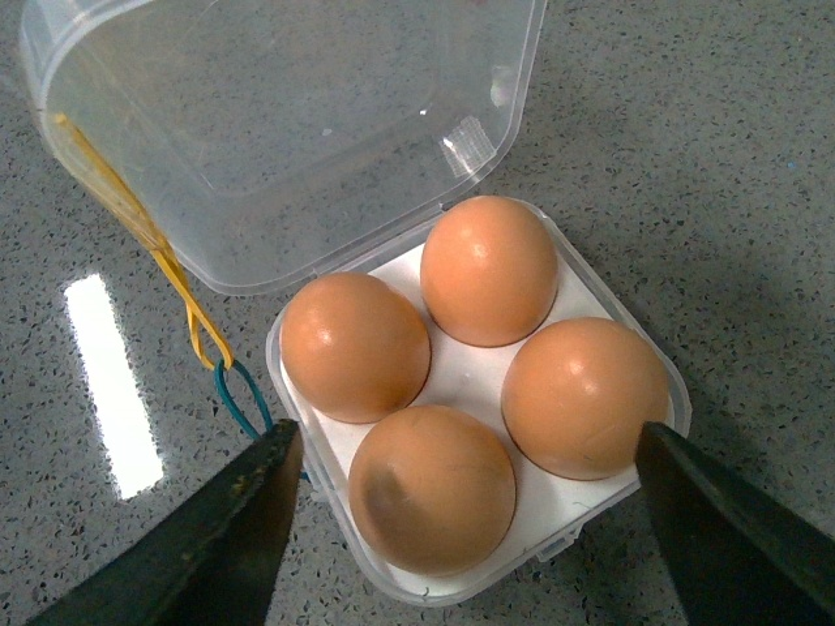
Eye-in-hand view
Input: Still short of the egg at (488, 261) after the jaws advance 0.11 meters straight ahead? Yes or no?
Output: No
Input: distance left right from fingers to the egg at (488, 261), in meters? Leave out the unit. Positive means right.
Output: 0.011
